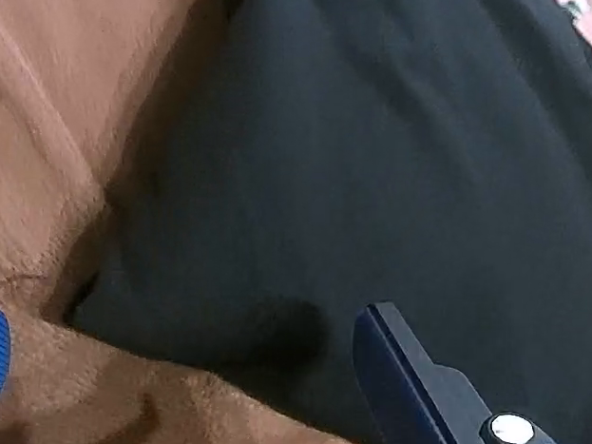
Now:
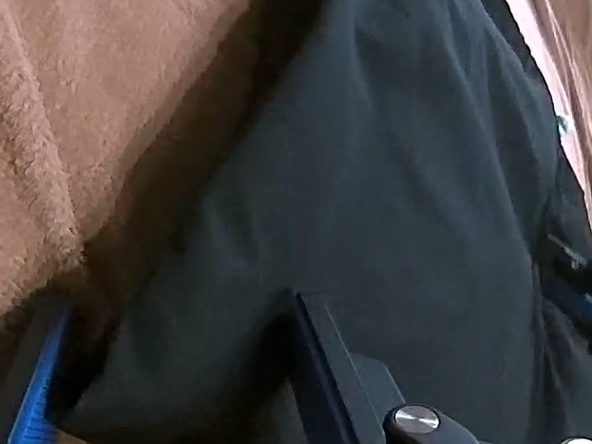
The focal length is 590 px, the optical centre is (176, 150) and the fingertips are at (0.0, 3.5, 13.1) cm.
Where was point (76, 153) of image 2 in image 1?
[81, 122]
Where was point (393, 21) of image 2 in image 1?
out of view
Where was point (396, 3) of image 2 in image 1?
out of view
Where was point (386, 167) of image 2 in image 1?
[358, 92]
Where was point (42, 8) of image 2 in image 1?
[30, 18]
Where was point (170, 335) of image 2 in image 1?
[153, 260]
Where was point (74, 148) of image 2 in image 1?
[79, 119]
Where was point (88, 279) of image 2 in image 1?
[111, 214]
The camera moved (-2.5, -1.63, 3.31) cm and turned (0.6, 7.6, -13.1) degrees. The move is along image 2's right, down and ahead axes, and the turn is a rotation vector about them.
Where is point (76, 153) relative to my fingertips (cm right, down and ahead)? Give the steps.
Same point in image 1: (81, 122)
Lens distortion: small
Without the rotation = (81, 122) rotated by (-0.6, -7.6, 13.1) degrees = (8, 97)
Shift in x = 8 − 76 = -68 px
Pixels from centre = 8 − 176 = -168 px
Depth = (focal length × move right − pixels from centre × move ahead) ÷ shift = (590 × (-2.5) − (-168) × 3.31) ÷ (-68) = (-1475 − (-556.08)) ÷ (-68) = -918.92 ÷ (-68) = 13.5 cm
Right of the camera = (x − centre x) × depth ÷ focal length = (76 − 176) × 13.5 ÷ 590 = -2.3 cm
Down from the camera = (y − centre y) × depth ÷ focal length = (153 − 150) × 13.5 ÷ 590 = 0.1 cm
Offset = (right, down, depth) − fingertips = (-2.3, 0.1, 13.5) − (0.0, 3.5, 13.1) = (-2.3, -3.4, 0.4) cm
Would the fingertips close on that exact spot? no
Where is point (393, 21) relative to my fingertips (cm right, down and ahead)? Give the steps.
Same point in image 1: out of view, so can't triangulate
Estimated depth ≈ 19.6 cm
Right of the camera ≈ 7.7 cm
Down from the camera ≈ -4.6 cm
Offset = (right, down, depth) − fingertips = (7.7, -4.6, 19.6) − (0.0, 3.5, 13.1) = (7.7, -8.1, 6.5) cm
Would the fingertips close on that exact spot? no
